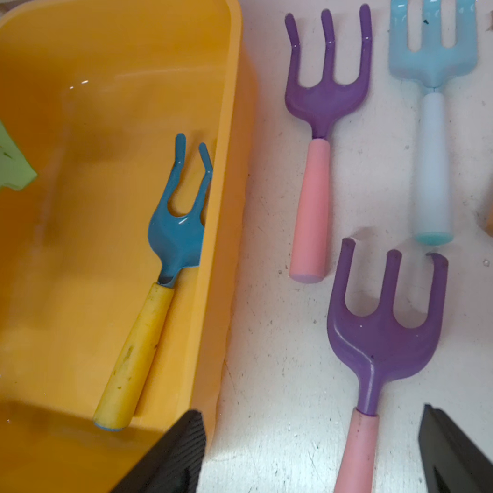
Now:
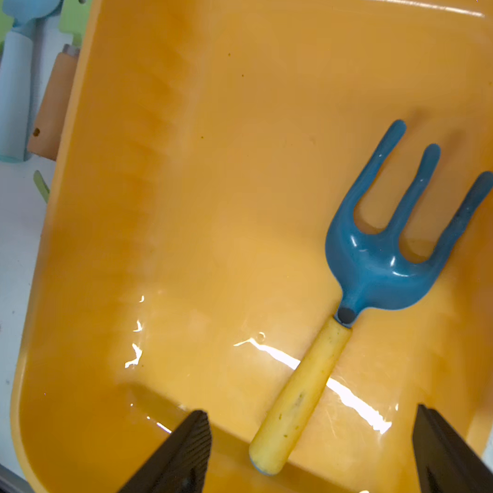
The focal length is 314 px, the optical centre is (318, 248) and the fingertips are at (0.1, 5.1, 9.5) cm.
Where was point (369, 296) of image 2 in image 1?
[186, 261]
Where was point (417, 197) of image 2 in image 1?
[208, 183]
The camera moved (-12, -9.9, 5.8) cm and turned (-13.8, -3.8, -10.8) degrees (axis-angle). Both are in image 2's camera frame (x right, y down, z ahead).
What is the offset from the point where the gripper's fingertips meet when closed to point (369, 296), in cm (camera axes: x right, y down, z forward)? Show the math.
In image 1: (186, 261)
Lens distortion: small
With the camera's turn undone = (186, 261) rotated by (13.8, 3.8, 10.8) degrees = (214, 162)
Shift in x = 214 - 369 = -155 px
Pixels from centre = 214 - 318 = -104 px
Depth = (focal length * move right - pixels from centre * move ahead) / shift = (314 * (-12) - (-104) * 5.8) / (-155) = (-3768 - (-603.2)) / (-155) = -3164.8 / (-155) = 20.4 cm
Right of the camera: about 3.3 cm
Down from the camera: about 2.9 cm
From the fingertips = (right, down, depth) - fingertips = (3.3, 2.9, 20.4) - (0.1, 5.1, 9.5) = (3.2, -2.2, 10.9) cm
Is that point where the fingertips would close? no
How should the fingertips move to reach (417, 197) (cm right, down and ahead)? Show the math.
In image 1: (208, 183)
Lens distortion: small
With the camera's turn undone = (208, 183) rotated by (13.8, 3.8, 10.8) degrees = (244, 81)
Shift in x = 244 - 417 = -173 px
Pixels from centre = 244 - 318 = -74 px
Depth = (focal length * move right - pixels from centre * move ahead) / shift = (314 * (-12) - (-74) * 5.8) / (-173) = (-3768 - (-429.2)) / (-173) = -3338.8 / (-173) = 19.3 cm
Right of the camera: about 6.1 cm
Down from the camera: about -2.9 cm
From the fingertips = (right, down, depth) - fingertips = (6.1, -2.9, 19.3) - (0.1, 5.1, 9.5) = (6.0, -8.0, 9.8) cm
Is that point where the fingertips would close? no
